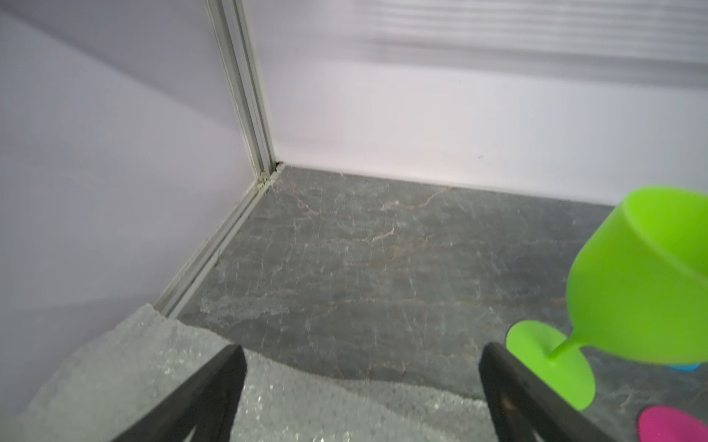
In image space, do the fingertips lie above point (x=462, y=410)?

Yep.

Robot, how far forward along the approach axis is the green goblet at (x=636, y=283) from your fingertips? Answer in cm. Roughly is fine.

4 centimeters ahead.

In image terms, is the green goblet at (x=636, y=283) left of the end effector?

Nope

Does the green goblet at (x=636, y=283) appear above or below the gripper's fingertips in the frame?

In the frame, the green goblet at (x=636, y=283) is above the gripper's fingertips.

